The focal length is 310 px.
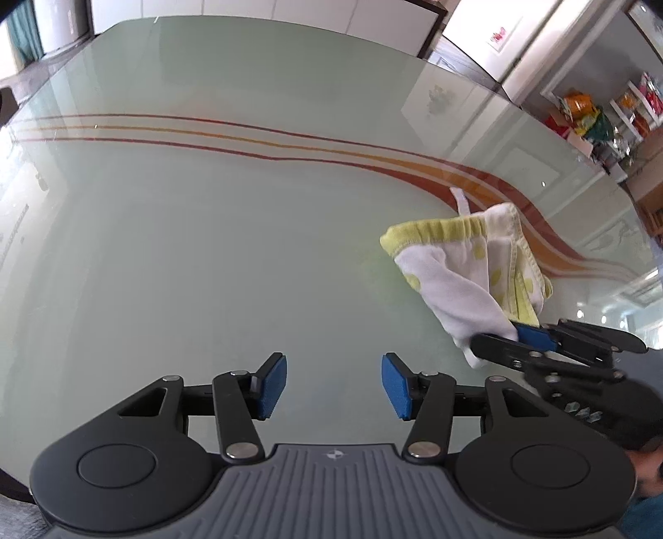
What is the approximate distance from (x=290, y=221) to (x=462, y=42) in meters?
2.724

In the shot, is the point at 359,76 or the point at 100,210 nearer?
the point at 100,210

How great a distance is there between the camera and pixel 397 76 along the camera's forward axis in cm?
34.8

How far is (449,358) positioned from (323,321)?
9.9cm

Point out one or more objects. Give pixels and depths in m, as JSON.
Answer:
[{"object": "towel", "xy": [468, 257], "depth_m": 0.221}]

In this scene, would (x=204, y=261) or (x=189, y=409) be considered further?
(x=204, y=261)

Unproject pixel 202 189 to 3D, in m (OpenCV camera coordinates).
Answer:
(-0.101, -0.071, 0.215)

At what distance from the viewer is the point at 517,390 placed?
0.078 metres

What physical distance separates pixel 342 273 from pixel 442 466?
6.58 inches

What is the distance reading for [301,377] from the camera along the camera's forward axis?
7.09 inches

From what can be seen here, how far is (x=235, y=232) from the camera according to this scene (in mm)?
207

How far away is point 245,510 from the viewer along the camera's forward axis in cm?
4.0

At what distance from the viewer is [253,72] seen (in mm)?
283

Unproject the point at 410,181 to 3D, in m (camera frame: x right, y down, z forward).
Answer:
(0.072, -0.093, 0.270)

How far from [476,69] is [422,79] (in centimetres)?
216.6

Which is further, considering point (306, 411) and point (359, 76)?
point (359, 76)

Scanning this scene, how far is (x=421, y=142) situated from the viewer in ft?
0.975

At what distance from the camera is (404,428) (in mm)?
183
